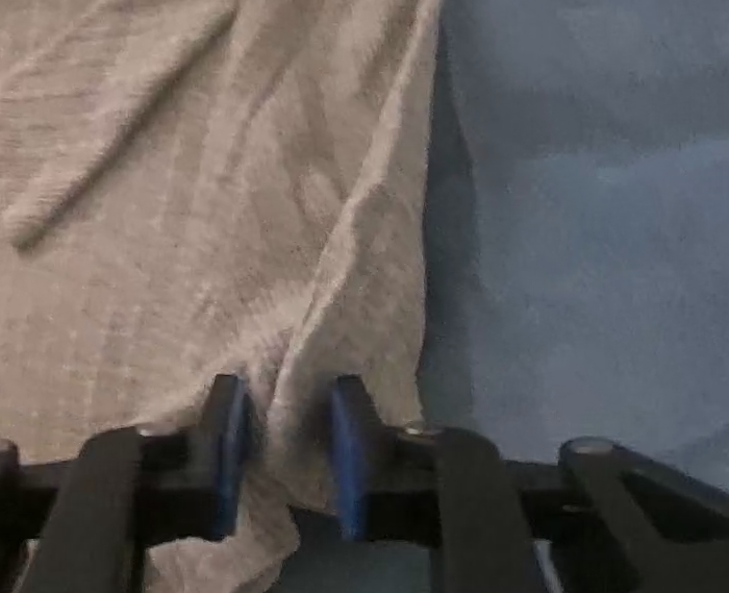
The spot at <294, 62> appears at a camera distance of 9.0 in.
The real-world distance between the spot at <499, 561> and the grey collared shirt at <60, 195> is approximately 8.5 in.
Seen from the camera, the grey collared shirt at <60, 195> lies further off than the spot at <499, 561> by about 6.9 in.
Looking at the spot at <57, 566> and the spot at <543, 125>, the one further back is the spot at <543, 125>.
